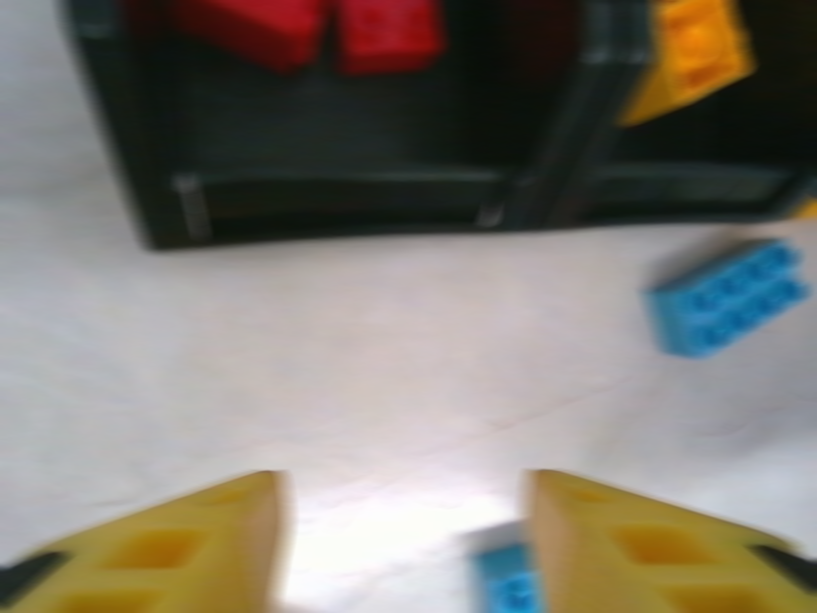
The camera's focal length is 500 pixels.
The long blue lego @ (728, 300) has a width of 36 millimetres.
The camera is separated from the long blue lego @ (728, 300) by 214 millimetres.
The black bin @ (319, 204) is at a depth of 146 millimetres.
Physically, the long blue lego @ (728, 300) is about 67 millimetres in length.
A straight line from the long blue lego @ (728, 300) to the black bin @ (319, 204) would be 180 millimetres long.
